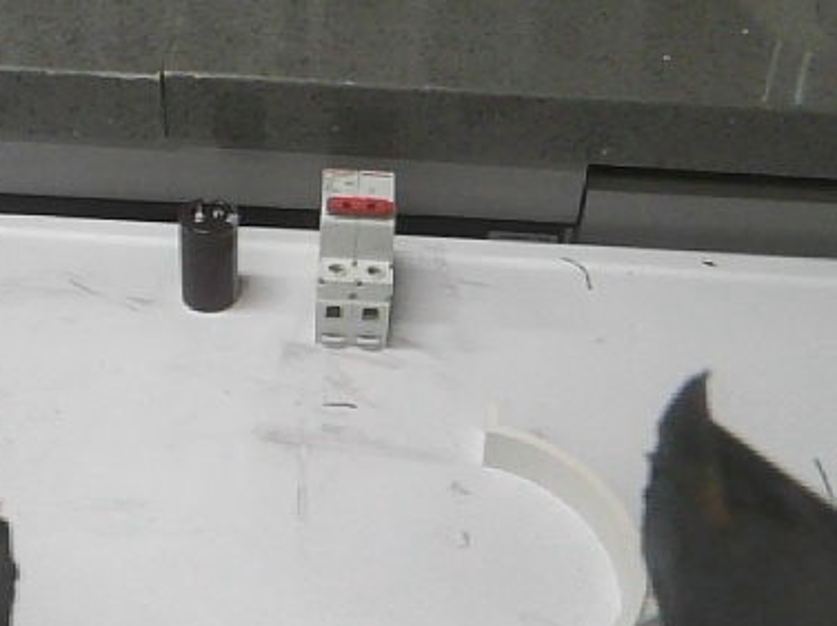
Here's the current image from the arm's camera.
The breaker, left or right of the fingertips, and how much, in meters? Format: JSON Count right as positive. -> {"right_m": 0.020}
